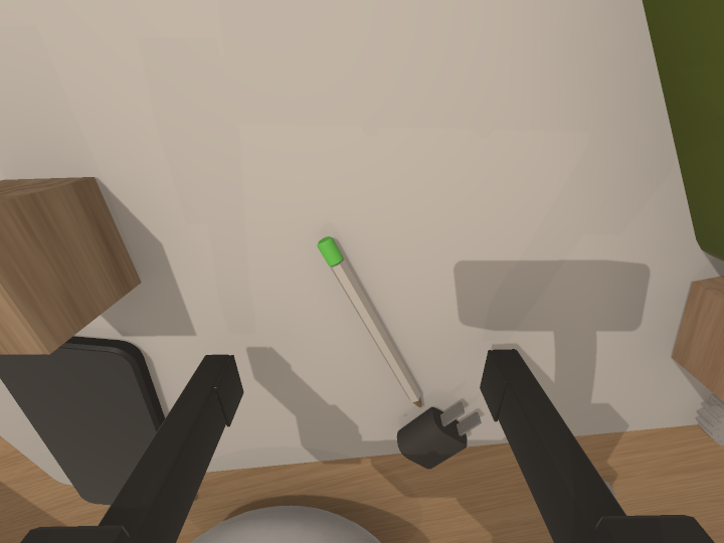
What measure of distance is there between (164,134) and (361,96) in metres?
0.071

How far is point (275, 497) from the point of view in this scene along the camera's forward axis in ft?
0.756

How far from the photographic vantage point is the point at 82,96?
4.11 inches

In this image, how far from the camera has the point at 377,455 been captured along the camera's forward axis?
199 millimetres

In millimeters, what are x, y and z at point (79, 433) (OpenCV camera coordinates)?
(-168, 97, 183)

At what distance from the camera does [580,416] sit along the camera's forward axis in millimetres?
176

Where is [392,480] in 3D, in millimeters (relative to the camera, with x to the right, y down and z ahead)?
(21, 146, 215)

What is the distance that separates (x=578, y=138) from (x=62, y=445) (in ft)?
1.027

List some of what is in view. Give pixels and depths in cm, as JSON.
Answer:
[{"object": "block", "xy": [56, 261], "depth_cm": 10.2}, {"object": "charger", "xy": [435, 435], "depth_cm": 16.1}, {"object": "phone", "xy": [88, 409], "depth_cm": 17.2}, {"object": "pencil", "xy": [368, 316], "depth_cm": 13.7}]

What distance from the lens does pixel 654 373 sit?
15.8cm

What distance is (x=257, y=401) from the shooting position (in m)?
0.177

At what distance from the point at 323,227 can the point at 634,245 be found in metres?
0.126

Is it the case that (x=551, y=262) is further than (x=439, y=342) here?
No

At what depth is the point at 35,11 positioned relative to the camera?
94 millimetres

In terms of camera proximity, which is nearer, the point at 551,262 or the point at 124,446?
the point at 551,262

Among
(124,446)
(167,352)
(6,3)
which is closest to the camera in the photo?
(6,3)

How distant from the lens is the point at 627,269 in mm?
130

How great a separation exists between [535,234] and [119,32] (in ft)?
0.524
